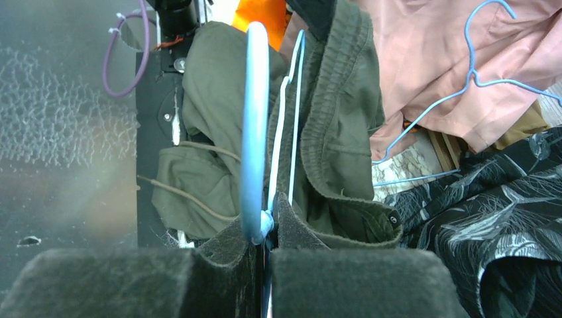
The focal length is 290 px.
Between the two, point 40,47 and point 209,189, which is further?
point 40,47

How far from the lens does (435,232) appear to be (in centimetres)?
24.3

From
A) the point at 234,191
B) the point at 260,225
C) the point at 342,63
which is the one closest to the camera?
the point at 260,225

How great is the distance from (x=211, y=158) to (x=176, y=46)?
0.798 feet

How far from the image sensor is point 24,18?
49.2 cm

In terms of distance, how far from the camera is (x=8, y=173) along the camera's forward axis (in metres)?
0.401

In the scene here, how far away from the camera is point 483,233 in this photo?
0.686 ft

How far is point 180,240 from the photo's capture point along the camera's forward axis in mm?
396

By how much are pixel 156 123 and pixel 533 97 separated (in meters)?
0.545

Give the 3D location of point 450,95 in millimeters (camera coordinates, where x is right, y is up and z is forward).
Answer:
(225, 87, 382)

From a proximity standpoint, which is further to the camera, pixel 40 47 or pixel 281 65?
pixel 40 47

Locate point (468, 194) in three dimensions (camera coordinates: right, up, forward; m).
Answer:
(0.245, -0.044, 0.377)

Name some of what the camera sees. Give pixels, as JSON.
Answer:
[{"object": "spare blue hanger", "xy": [486, 83]}]

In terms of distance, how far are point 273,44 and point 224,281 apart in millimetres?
531

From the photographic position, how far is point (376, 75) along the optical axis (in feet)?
0.975

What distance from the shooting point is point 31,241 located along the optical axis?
0.375 meters

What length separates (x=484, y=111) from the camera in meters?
0.376

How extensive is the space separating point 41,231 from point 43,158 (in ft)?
0.350
